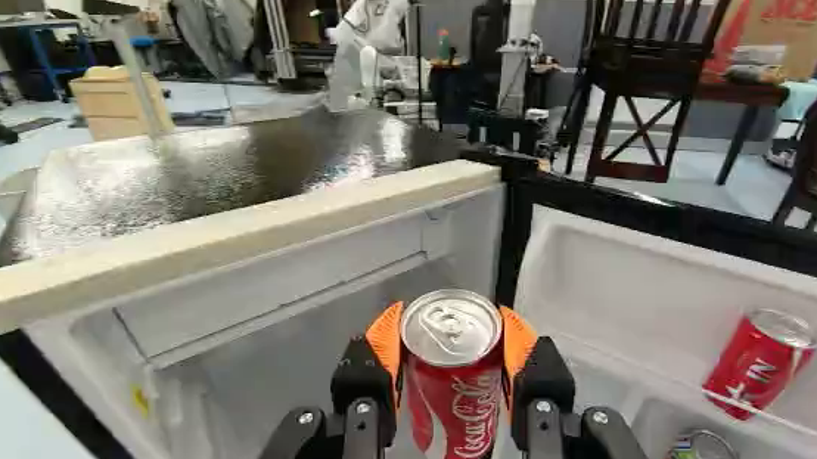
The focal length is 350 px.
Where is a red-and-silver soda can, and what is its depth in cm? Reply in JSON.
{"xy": [772, 344], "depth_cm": 29.5}
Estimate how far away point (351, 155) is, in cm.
44.3
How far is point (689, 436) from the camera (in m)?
0.411
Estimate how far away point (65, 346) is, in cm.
24.4
